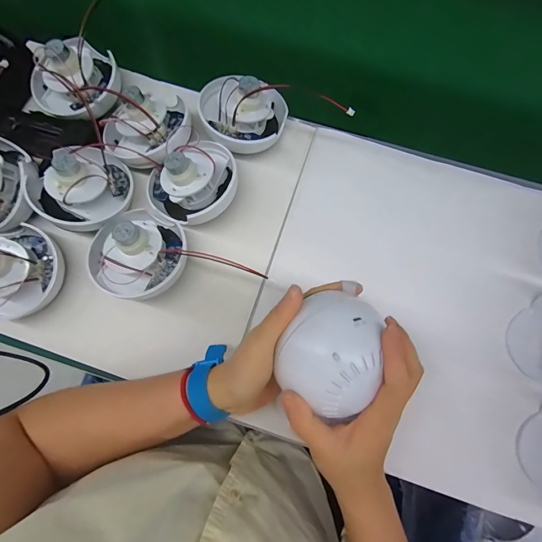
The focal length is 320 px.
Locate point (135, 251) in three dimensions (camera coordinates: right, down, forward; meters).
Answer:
(-0.141, -0.020, 0.331)

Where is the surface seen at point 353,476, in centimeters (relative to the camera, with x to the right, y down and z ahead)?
(6.8, 17.0, 26.5)

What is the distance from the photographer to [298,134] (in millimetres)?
419

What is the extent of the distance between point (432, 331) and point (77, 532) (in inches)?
16.06

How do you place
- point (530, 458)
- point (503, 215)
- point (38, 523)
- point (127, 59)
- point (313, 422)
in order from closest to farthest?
1. point (38, 523)
2. point (313, 422)
3. point (530, 458)
4. point (503, 215)
5. point (127, 59)

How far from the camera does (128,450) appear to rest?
29.2cm

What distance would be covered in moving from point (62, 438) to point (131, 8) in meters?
0.893

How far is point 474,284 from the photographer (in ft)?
1.330

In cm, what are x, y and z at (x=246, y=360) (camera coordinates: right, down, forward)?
(-2.0, 7.2, 25.7)

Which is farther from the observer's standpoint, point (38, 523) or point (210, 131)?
point (210, 131)

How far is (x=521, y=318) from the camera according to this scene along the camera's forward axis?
0.373 m

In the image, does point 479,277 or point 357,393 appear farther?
point 479,277

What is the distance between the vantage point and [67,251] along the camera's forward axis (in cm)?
38.9

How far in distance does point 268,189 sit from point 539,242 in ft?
1.115

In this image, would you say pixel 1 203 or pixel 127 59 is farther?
pixel 127 59

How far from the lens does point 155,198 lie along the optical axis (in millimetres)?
383

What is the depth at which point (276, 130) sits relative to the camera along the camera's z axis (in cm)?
41.3

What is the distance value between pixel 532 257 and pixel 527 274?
0.027 metres

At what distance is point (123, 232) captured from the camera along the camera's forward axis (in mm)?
321

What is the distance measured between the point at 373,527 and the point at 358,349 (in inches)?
6.38

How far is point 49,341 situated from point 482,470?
1.636 feet

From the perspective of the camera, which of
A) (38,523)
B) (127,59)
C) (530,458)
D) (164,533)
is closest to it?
(38,523)

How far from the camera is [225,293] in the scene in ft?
1.236
